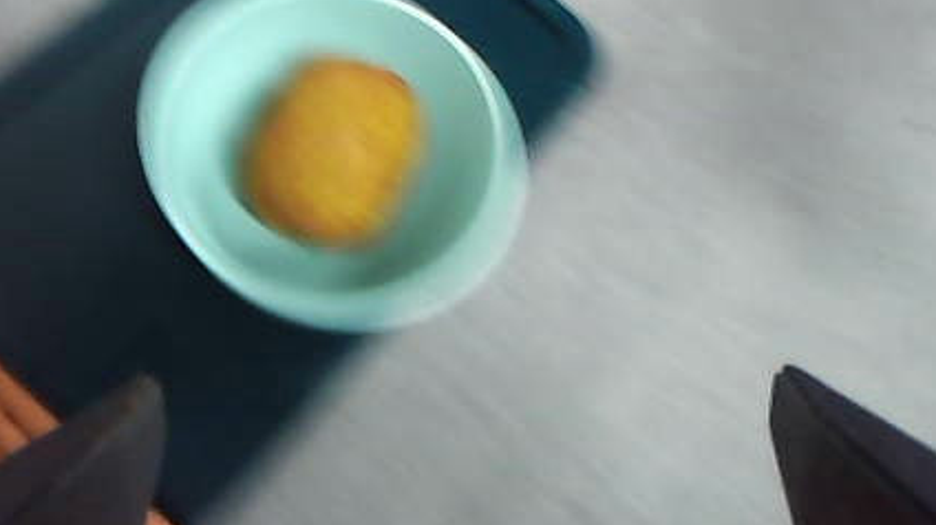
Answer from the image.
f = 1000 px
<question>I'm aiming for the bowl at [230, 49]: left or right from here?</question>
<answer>Left.</answer>
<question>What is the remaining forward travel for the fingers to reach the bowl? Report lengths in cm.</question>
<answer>24.7 centimetres.</answer>
